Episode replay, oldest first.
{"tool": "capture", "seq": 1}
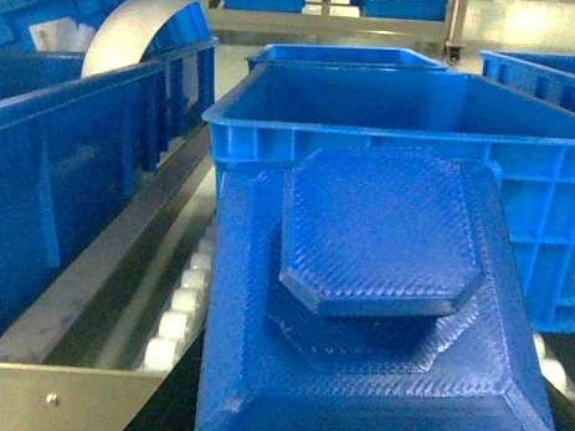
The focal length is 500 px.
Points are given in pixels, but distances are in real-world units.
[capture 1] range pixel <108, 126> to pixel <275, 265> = 53.7cm.
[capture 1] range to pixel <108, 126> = 55.5cm.
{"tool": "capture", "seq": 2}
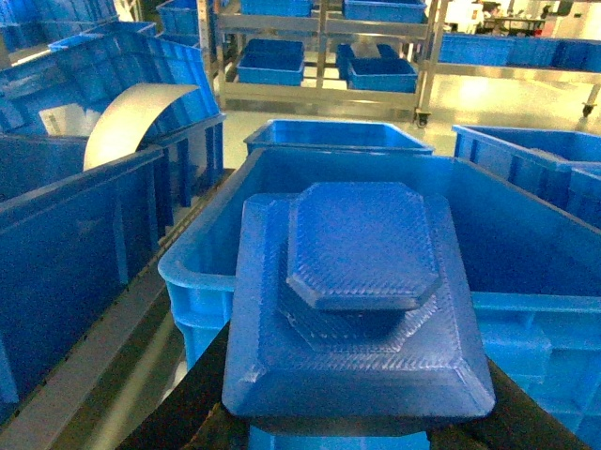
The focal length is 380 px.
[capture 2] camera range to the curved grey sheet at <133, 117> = 51.4cm.
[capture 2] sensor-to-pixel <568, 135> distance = 99.3cm.
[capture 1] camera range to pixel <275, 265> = 6.5cm.
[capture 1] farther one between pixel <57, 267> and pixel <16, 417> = Pixel <57, 267>.
